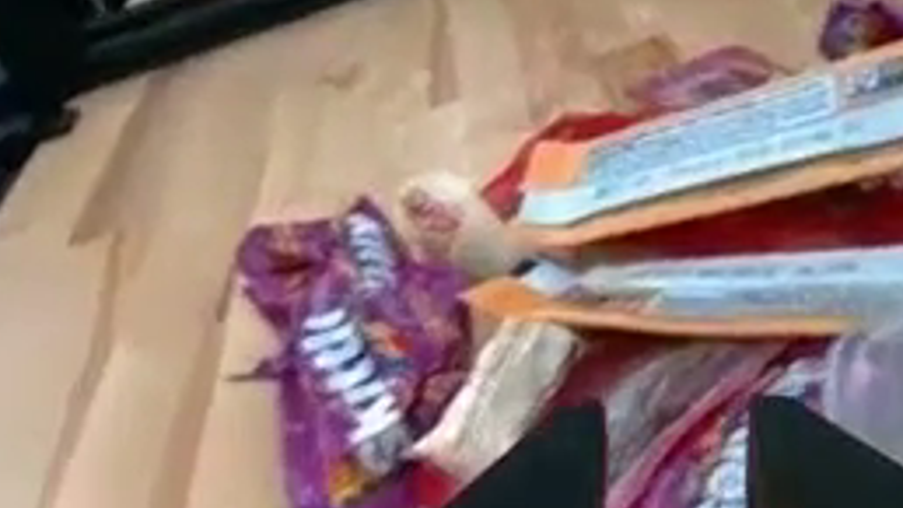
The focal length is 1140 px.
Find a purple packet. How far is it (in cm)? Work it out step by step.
Position in the image: (358, 306)
Opposite edges: (279, 391), (466, 346)
Span in the image = √((466 − 279)² + (391 − 346)²) = 192 px
Real span ≈ 4.9 cm
Distance = focal length × real span ÷ span in the image = 1140 × 4.9 ÷ 192 = 29.1 cm
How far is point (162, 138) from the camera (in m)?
0.555
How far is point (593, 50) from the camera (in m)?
0.485
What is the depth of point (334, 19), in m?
0.632
